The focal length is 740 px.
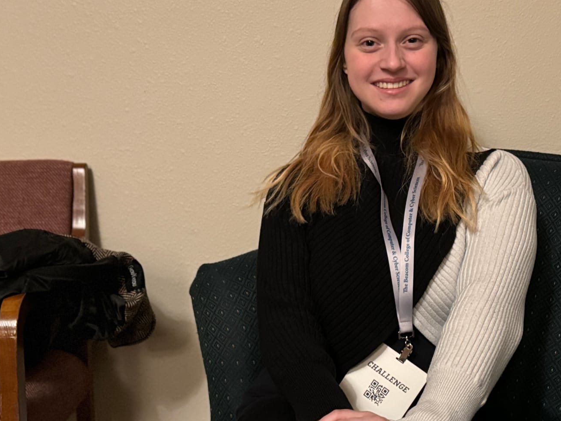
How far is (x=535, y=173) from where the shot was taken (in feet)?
5.08

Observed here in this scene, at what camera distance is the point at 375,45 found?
55.9 inches

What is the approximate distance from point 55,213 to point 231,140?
496mm

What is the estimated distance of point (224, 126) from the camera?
200 centimetres

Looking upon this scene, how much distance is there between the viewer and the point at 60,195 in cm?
197

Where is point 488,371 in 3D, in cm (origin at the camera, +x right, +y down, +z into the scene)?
(34, 27, 120)

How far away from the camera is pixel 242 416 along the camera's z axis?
1292 millimetres

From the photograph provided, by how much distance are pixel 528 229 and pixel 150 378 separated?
1232mm

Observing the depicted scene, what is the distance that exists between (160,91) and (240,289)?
76 cm

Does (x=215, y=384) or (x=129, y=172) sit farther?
(x=129, y=172)

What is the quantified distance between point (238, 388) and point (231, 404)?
0.03m

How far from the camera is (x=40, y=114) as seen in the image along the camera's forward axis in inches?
80.6

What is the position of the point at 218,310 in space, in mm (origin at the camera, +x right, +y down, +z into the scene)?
(-120, 197, 1446)

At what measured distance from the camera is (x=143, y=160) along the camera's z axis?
2036 millimetres

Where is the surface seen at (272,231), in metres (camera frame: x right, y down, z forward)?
(-0.01, 0.04, 1.41)

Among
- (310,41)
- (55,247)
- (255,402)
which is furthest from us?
(310,41)

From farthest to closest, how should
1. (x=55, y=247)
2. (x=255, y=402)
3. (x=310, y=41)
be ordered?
(x=310, y=41) > (x=55, y=247) > (x=255, y=402)

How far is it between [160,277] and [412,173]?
91cm

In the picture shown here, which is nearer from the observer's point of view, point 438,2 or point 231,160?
point 438,2

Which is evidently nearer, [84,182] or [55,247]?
[55,247]

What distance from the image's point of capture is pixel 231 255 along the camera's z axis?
206 cm

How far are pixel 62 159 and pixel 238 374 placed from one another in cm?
95

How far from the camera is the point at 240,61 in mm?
1967
